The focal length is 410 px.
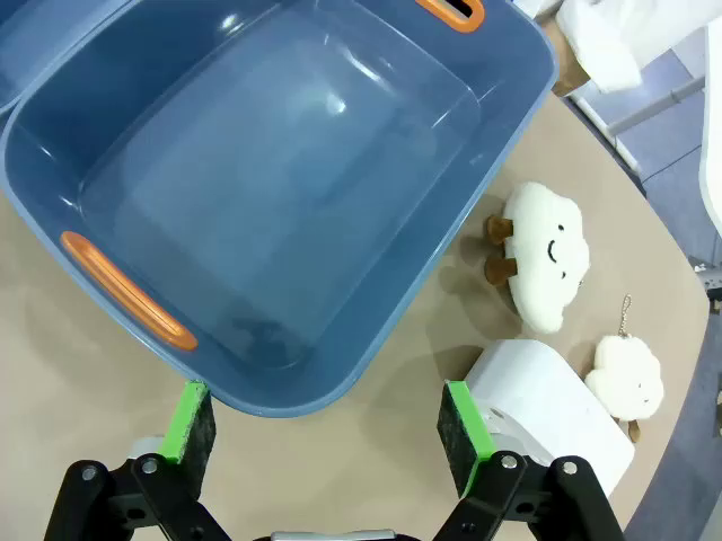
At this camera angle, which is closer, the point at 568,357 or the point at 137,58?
the point at 137,58

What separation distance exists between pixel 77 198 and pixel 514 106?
0.279m

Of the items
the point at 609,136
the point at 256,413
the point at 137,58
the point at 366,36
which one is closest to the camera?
the point at 256,413

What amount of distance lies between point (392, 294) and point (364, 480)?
0.446ft

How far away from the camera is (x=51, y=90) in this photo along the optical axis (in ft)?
0.476

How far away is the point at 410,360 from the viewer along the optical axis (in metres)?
0.253

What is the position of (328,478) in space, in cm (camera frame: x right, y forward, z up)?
(-2.0, 23.3, -12.4)

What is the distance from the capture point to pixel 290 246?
0.239 meters

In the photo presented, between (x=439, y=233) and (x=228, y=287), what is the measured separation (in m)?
0.124

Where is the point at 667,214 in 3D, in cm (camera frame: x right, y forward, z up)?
(136.5, 145.4, 28.6)

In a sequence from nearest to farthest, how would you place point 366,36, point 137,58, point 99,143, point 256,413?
point 256,413 → point 137,58 → point 99,143 → point 366,36

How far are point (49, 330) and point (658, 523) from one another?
213.6 centimetres

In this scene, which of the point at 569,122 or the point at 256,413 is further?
the point at 569,122

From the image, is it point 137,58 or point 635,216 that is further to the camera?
point 635,216

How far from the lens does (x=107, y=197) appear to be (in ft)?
0.712

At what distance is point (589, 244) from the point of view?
301mm

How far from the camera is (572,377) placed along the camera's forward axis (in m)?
0.220

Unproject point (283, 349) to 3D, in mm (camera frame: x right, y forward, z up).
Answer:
(-45, 231, -41)

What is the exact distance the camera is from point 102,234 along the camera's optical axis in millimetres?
213

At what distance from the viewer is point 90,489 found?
0.073m

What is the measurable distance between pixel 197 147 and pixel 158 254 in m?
0.072

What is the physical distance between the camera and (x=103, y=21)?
0.476ft

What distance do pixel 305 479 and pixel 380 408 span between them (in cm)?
6.5
